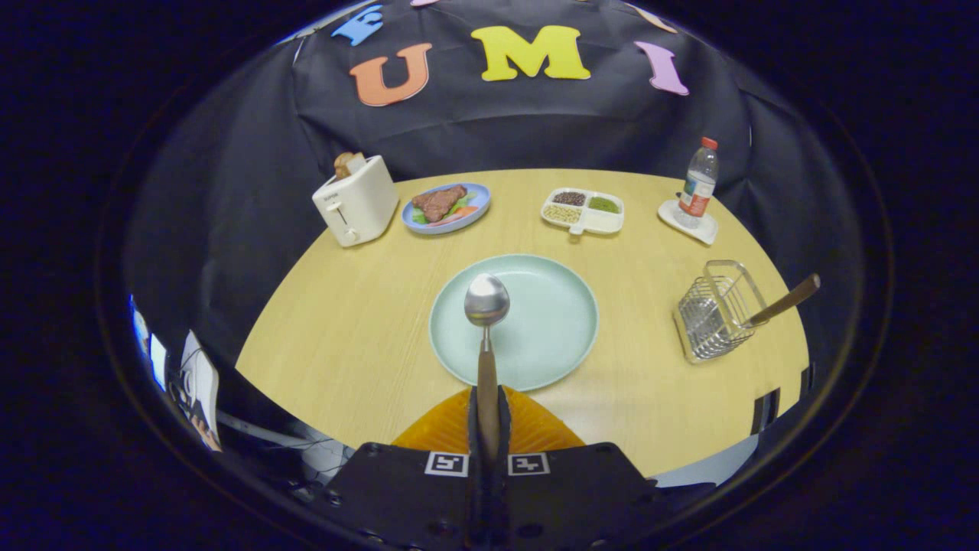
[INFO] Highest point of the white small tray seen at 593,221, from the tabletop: 0.022 m
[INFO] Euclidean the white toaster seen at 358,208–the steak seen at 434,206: 0.177 m
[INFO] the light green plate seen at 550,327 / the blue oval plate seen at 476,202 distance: 0.392 m
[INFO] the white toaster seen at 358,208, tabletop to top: 0.164 m
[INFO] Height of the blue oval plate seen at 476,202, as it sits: 0.031 m
